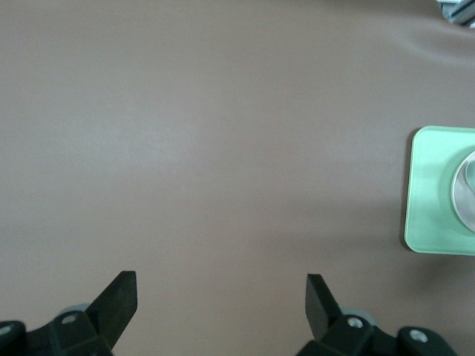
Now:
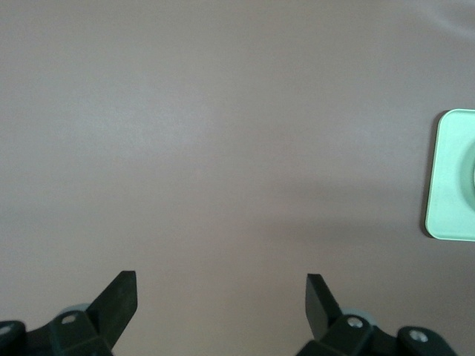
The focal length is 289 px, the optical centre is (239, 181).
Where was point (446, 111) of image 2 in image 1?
[419, 128]
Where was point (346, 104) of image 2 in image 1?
[325, 122]
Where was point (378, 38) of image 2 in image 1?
[353, 61]
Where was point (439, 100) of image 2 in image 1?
[412, 118]
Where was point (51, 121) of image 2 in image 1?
[39, 138]
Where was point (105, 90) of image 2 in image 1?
[92, 108]
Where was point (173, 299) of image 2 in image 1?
[156, 315]
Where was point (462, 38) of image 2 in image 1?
[430, 62]
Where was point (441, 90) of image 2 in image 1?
[414, 109]
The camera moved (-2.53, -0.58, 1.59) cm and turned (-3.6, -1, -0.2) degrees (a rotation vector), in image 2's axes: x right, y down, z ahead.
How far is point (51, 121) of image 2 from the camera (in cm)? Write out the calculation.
Match in image 1: (39, 138)
Lens distortion: small
With the camera's turn undone = (39, 138) rotated by (3.6, 1, 0.2) degrees = (44, 119)
Shift in x = 44 - 51 = -7 px, too small to triangulate
Estimated depth ≈ 57.0 cm
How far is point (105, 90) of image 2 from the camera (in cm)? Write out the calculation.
Match in image 1: (92, 108)
Lens distortion: small
With the camera's turn undone = (92, 108) rotated by (3.6, 1, 0.2) degrees = (96, 89)
Shift in x = 96 - 105 = -9 px, too small to triangulate
Estimated depth ≈ 56.5 cm
